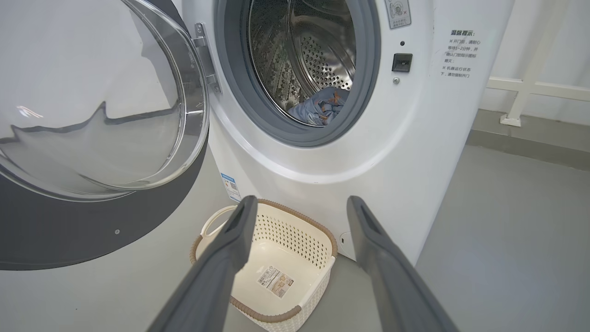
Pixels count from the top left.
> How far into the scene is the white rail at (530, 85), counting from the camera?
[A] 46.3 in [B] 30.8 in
[B]
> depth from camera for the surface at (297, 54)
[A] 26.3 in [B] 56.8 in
[A]
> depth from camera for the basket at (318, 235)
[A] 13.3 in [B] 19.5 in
[B]
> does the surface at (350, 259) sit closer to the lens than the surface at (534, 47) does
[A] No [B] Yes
[B]
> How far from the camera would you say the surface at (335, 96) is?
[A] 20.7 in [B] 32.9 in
[A]
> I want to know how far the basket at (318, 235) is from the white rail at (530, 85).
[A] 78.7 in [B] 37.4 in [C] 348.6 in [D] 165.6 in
[B]
